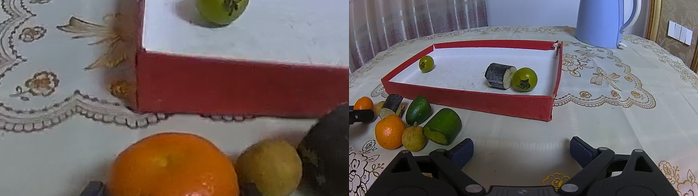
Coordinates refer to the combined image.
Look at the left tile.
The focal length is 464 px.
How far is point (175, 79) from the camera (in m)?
0.210
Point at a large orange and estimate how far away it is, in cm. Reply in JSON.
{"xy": [175, 193], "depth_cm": 13.5}
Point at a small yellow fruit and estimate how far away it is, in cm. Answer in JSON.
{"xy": [271, 169], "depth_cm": 17.2}
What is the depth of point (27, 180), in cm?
18.4
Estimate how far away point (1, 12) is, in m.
0.303
